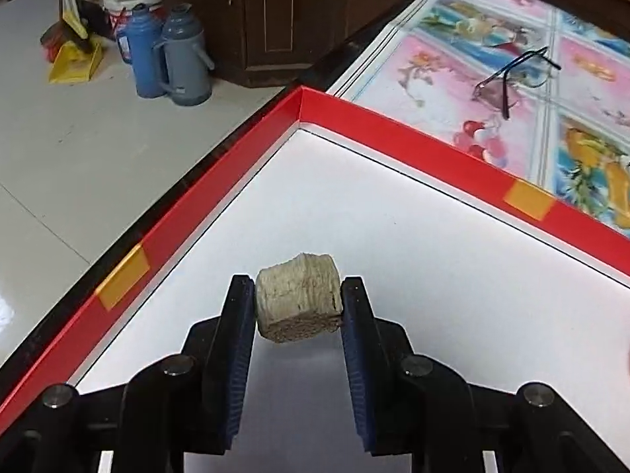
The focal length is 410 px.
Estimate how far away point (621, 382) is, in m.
0.13
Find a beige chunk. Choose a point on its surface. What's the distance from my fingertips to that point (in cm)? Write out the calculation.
Where the fingertips would meet: pixel (296, 289), depth ~ 13.1 cm
Beige chunk: pixel (299, 301), depth ~ 10.8 cm
Forward = object depth - fingertip depth = 10.8 - 13.1 = -2.3 cm
Right of the fingertips ~ 0.1 cm
Down from the fingertips ~ -0.3 cm
Total distance = sqrt(forward**2 + right**2 + down**2) = sqrt((-2.3)**2 + 0.1**2 + (-0.3)**2) = 2.3 cm
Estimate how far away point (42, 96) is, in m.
1.53
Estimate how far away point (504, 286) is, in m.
0.17
